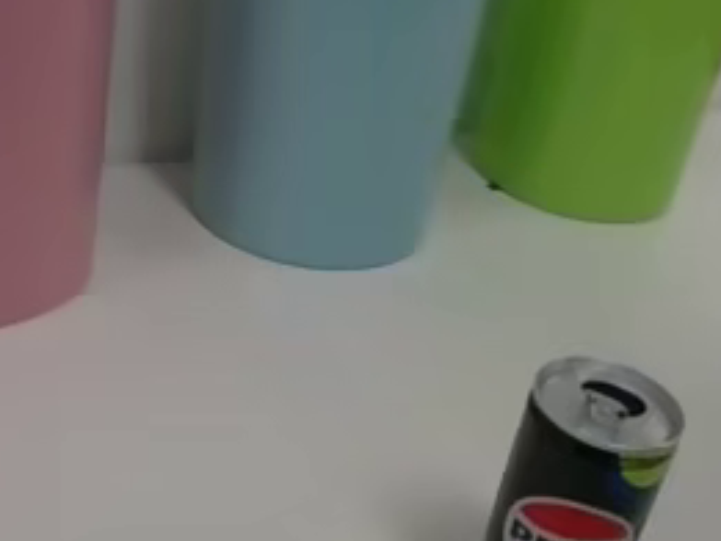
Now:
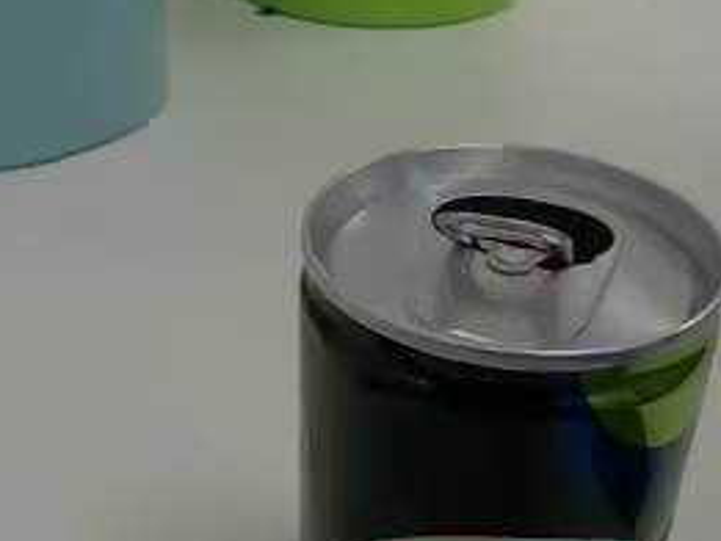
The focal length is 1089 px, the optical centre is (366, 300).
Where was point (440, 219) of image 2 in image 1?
[583, 388]
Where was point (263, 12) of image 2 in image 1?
[490, 186]
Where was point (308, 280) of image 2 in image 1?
[533, 397]
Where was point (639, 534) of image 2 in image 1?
[629, 519]
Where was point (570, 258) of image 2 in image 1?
[627, 414]
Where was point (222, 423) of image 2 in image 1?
[442, 447]
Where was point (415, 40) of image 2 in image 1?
[591, 230]
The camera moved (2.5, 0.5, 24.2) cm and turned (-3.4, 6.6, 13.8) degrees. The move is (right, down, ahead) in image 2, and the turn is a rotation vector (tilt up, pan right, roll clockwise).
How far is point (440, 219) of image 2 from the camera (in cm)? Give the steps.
Same point in image 1: (583, 388)
Lens distortion: small
Corrected for the turn = (583, 388) rotated by (3.4, -6.6, -13.8) degrees = (463, 284)
Disparity in y = 284 − 219 = 65 px
Pixels from centre = 284 − 300 = -16 px
Depth = (focal length × move down − pixels from centre × move ahead) ÷ disparity = (1089 × 0.5 − (-16) × 24.2) ÷ 65 = (544.5 − (-387.2)) ÷ 65 = 931.7 ÷ 65 = 14.3 cm
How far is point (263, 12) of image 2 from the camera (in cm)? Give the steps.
Same point in image 1: (490, 186)
Lens distortion: small
Corrected for the turn = (490, 186) rotated by (3.4, -6.6, -13.8) degrees = (327, 110)
Disparity in y = 110 − 12 = 98 px
Pixels from centre = 110 − 300 = -190 px
Depth = (focal length × move down − pixels from centre × move ahead) ÷ disparity = (1089 × 0.5 − (-190) × 24.2) ÷ 98 = (544.5 − (-4598)) ÷ 98 = 5142.5 ÷ 98 = 52.5 cm
